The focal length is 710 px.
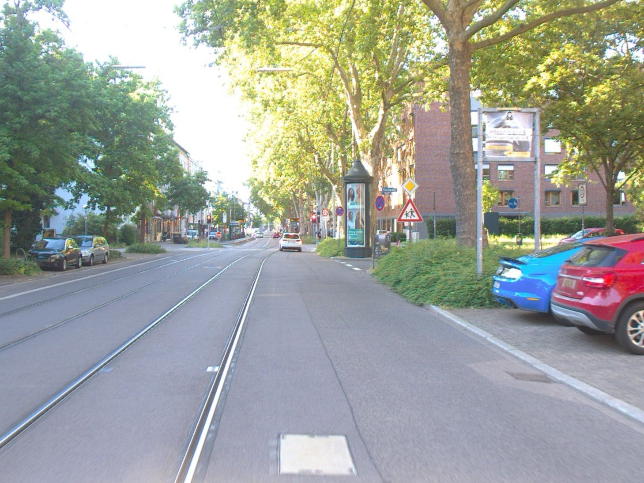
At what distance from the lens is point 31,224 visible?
150ft

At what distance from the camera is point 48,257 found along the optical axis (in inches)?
1222

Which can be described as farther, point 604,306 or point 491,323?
point 491,323

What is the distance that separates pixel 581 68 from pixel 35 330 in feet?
96.2

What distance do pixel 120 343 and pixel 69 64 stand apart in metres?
20.6

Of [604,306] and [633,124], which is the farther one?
[633,124]

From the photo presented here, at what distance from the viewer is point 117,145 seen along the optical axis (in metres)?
53.3

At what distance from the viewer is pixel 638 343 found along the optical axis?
9.42 meters

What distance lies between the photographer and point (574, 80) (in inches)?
1176

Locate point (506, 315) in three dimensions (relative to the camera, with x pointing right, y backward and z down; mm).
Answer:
(3404, -13236, 1295)

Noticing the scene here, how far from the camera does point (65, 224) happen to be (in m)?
70.1

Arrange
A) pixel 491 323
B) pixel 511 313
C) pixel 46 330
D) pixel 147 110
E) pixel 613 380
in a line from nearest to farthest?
pixel 613 380
pixel 46 330
pixel 491 323
pixel 511 313
pixel 147 110

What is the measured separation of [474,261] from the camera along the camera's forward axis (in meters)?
16.4

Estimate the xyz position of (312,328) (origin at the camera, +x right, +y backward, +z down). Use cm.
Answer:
(-15, -1130, 132)

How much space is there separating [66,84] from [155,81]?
106 feet

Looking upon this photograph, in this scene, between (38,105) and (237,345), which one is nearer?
(237,345)

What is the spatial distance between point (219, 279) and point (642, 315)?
49.5ft

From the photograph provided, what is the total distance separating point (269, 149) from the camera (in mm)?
58696

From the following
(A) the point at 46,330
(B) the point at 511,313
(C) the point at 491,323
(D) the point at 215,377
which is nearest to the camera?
(D) the point at 215,377

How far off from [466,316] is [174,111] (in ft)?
156

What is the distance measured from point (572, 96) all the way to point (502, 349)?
84.9 feet

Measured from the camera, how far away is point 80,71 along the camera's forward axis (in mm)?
25671

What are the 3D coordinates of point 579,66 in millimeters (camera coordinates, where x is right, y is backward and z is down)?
(10604, -29484, -6845)
